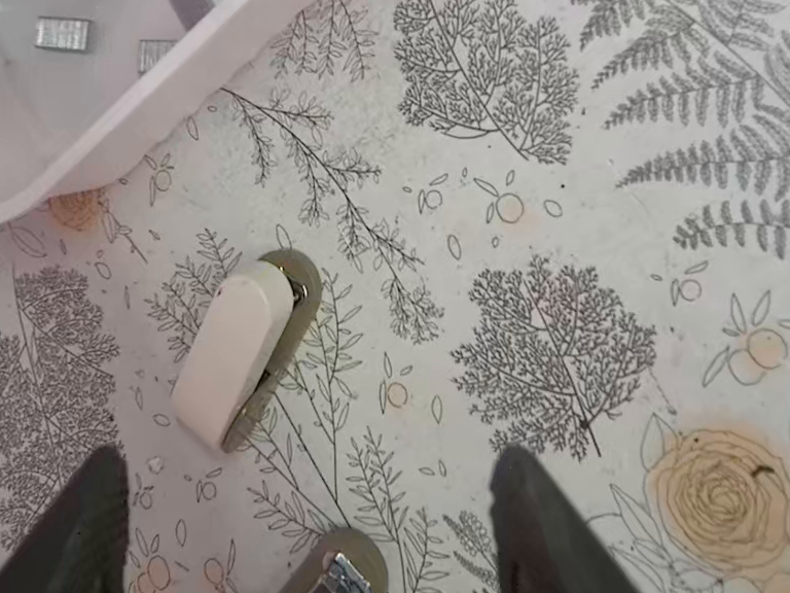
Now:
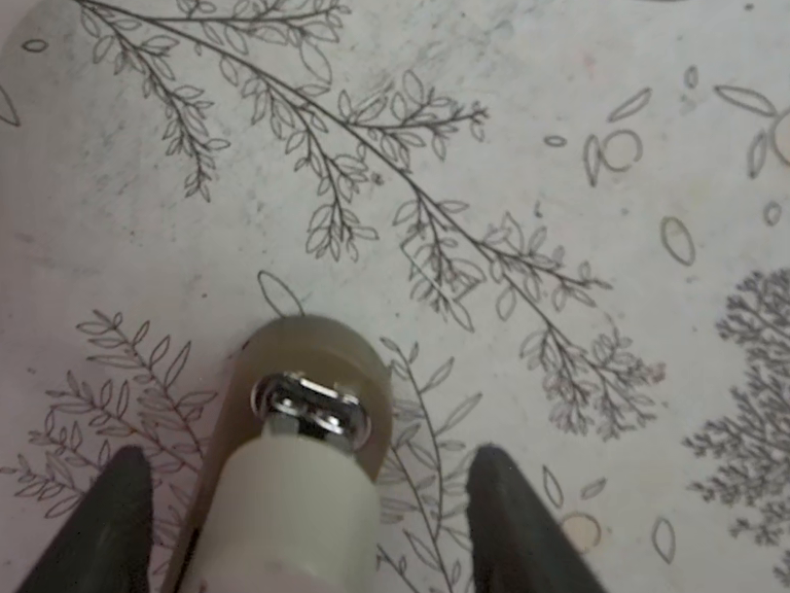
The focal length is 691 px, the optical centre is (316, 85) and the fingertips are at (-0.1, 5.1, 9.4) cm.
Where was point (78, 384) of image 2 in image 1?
[190, 263]
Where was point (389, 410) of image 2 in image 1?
[318, 304]
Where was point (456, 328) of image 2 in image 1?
[355, 270]
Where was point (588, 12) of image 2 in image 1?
[426, 137]
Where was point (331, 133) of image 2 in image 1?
[318, 168]
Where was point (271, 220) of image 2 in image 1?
[286, 202]
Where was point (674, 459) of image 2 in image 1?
[445, 362]
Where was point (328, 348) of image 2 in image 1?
[295, 255]
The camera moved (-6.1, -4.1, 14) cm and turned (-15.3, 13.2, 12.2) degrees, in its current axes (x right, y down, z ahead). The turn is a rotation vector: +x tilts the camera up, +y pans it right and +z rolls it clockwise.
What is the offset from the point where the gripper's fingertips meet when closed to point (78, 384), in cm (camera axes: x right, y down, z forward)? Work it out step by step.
Same point in image 1: (190, 263)
Lens distortion: small
Without the rotation = (190, 263) rotated by (15.3, -13.2, -12.2) degrees = (47, 121)
Disparity in y = 121 - 384 = -263 px
Pixels from centre = 121 - 85 = 36 px
Depth = (focal length * move down - pixels from centre * move ahead) / disparity = (691 * (-4.1) - 36 * 14) / (-263) = (-2833.1 - 504) / (-263) = -3337.1 / (-263) = 12.7 cm
Right of the camera ≈ -4.3 cm
Down from the camera ≈ 5.1 cm
From the fingertips = (right, down, depth) - fingertips = (-4.3, 5.1, 12.7) - (-0.1, 5.1, 9.4) = (-4.2, 0.0, 3.3) cm
Would the fingertips close on that exact spot? no
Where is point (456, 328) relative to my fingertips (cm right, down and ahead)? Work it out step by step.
Same point in image 1: (355, 270)
Lens distortion: small
Without the rotation = (355, 270) rotated by (15.3, -13.2, -12.2) degrees = (214, 87)
Disparity in x = 214 - 456 = -242 px
Pixels from centre = 214 - 316 = -102 px
Depth = (focal length * move right - pixels from centre * move ahead) / disparity = (691 * (-6.1) - (-102) * 14) / (-242) = (-4215.1 - (-1428)) / (-242) = -2787.1 / (-242) = 11.5 cm
Right of the camera ≈ 2.3 cm
Down from the camera ≈ 3.8 cm
From the fingertips = (right, down, depth) - fingertips = (2.3, 3.8, 11.5) - (-0.1, 5.1, 9.4) = (2.4, -1.3, 2.1) cm
Would the fingertips close on that exact spot? no
